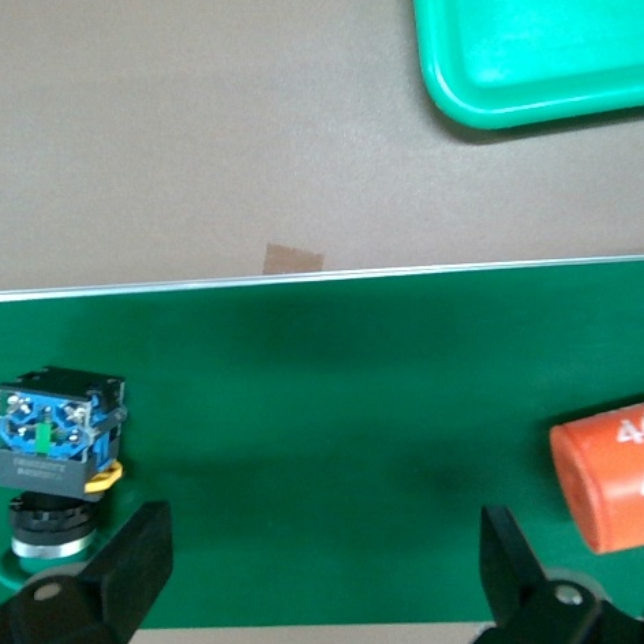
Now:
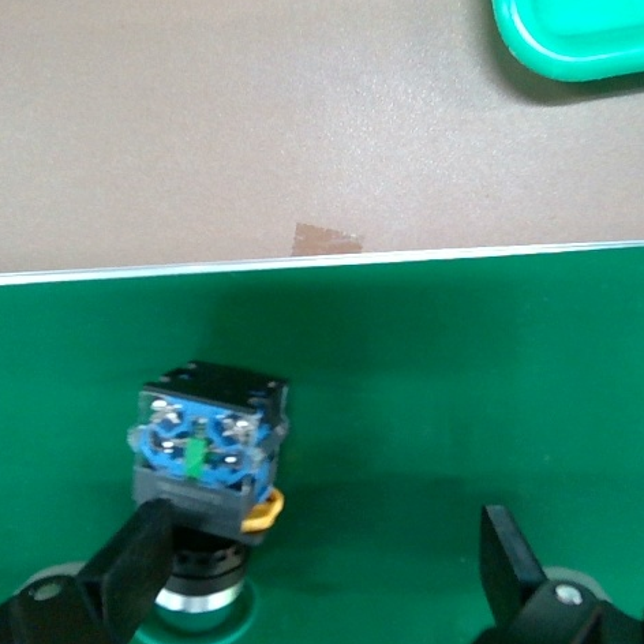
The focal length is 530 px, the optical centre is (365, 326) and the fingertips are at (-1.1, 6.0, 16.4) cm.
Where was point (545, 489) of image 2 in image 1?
[451, 465]
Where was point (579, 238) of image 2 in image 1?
[505, 255]
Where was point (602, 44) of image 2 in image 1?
[513, 97]
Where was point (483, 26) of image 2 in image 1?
[419, 81]
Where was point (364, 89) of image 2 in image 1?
[322, 132]
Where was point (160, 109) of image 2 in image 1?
[151, 149]
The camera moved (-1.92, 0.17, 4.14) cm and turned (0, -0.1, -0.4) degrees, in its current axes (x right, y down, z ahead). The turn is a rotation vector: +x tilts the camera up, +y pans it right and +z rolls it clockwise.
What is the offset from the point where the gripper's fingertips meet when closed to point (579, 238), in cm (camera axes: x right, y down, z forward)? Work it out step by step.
Match in image 1: (505, 255)
Lens distortion: small
With the camera's turn undone = (505, 255) rotated by (0, 0.1, 0.4) degrees = (506, 256)
Shift in x = 506 - 579 = -73 px
Pixels from centre = 506 - 365 = 141 px
Depth = (focal length * move right - pixels from centre * move ahead) / shift = (530 * (-1.92) - 141 * 4.14) / (-73) = (-1017.6 - 583.74) / (-73) = -1601.34 / (-73) = 21.9 cm
Right of the camera = (x - centre x) * depth / focal length = (579 - 365) * 21.9 / 530 = 8.8 cm
Down from the camera = (y - centre y) * depth / focal length = (238 - 326) * 21.9 / 530 = -3.6 cm
From the fingertips = (right, down, depth) - fingertips = (8.8, -3.6, 21.9) - (-1.1, 6.0, 16.4) = (9.9, -9.6, 5.5) cm
If I closed now, would that point be between the fingertips? no
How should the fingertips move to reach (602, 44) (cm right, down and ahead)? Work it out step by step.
Match in image 1: (513, 97)
Lens distortion: small
With the camera's turn undone = (513, 97) rotated by (0, 0.1, 0.4) degrees = (516, 98)
Shift in x = 516 - 602 = -86 px
Pixels from centre = 516 - 365 = 151 px
Depth = (focal length * move right - pixels from centre * move ahead) / shift = (530 * (-1.92) - 151 * 4.14) / (-86) = (-1017.6 - 625.14) / (-86) = -1642.74 / (-86) = 19.1 cm
Right of the camera ≈ 8.7 cm
Down from the camera ≈ -10.3 cm
From the fingertips = (right, down, depth) - fingertips = (8.7, -10.3, 19.1) - (-1.1, 6.0, 16.4) = (9.8, -16.3, 2.7) cm
If I closed now, would that point be between the fingertips? no
